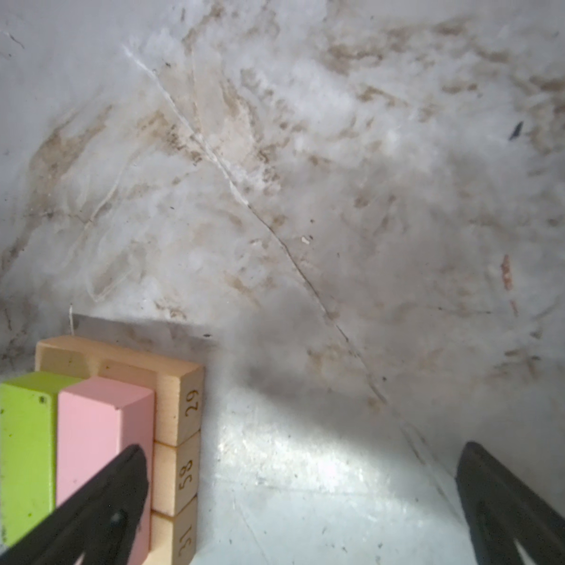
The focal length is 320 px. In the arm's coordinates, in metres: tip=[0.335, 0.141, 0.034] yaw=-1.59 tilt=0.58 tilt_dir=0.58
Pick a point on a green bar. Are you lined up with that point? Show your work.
Green bar: at (28, 405)
Where the gripper would land: (317, 432)
Offset right in the image ≈ -0.101 m
Offset up in the image ≈ 0.007 m
Image right, in the arm's axes = (cos(yaw), sin(yaw)) = (cos(-1.59), sin(-1.59)) = (-0.019, -1.000)
Image up, in the arm's axes = (-sin(yaw), cos(yaw)) = (1.000, -0.019)
Move = offset right * image right + offset up * image up = -0.101 * (-0.019, -1.000) + 0.007 * (1.000, -0.019) = (0.009, 0.101) m
Goal = tip + move = (0.335, 0.141) + (0.009, 0.101) = (0.344, 0.242) m
Distance to move = sqrt(0.009^2 + 0.101^2) = 0.101 m
Lined up (within 0.02 m)? 0.101 >= 0.02, so no
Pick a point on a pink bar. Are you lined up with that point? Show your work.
Pink bar: at (104, 408)
Where the gripper would land: (317, 432)
Offset right in the image ≈ -0.064 m
Offset up in the image ≈ 0.011 m
Image right, in the arm's axes = (cos(yaw), sin(yaw)) = (cos(-1.59), sin(-1.59)) = (-0.019, -1.000)
Image up, in the arm's axes = (-sin(yaw), cos(yaw)) = (1.000, -0.019)
Move = offset right * image right + offset up * image up = -0.064 * (-0.019, -1.000) + 0.011 * (1.000, -0.019) = (0.012, 0.064) m
Goal = tip + move = (0.335, 0.141) + (0.012, 0.064) = (0.347, 0.205) m
Distance to move = sqrt(0.012^2 + 0.064^2) = 0.065 m
Lined up (within 0.02 m)? 0.065 >= 0.02, so no
